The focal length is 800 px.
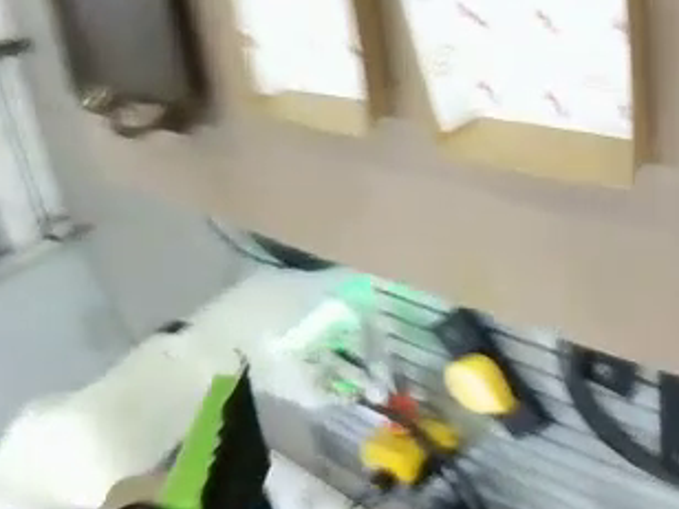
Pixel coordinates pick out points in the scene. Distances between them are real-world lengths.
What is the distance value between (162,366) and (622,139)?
597 mm

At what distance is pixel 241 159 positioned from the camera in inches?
26.58

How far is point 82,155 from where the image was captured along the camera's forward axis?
3.606m

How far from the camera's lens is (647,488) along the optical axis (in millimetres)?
703

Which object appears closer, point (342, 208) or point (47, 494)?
point (342, 208)

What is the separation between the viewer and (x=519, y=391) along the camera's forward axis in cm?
75.6

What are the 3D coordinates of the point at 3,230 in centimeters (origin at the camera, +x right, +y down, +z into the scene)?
(-174.1, -8.9, 389.3)

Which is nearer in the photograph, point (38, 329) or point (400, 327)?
point (400, 327)

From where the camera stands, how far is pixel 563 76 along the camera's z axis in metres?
0.384

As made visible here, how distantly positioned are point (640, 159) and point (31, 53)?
3.820m

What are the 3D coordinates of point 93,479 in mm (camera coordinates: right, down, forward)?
(-245, 222, 745)

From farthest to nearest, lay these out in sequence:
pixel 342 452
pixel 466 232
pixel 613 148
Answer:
pixel 342 452 > pixel 466 232 > pixel 613 148

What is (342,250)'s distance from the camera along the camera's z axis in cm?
61.9

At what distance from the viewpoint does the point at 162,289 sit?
352.2 cm

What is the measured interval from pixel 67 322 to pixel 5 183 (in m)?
0.789

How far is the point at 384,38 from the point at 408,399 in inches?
20.40

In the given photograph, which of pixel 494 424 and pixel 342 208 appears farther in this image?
pixel 494 424

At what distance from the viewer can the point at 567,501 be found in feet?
2.602

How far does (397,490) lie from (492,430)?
0.586 ft

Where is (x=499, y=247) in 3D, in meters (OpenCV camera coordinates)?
(0.097, -0.003, 0.483)

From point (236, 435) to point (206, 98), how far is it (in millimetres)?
567

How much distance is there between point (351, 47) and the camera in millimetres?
479

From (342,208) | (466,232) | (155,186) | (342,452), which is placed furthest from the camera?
(342,452)
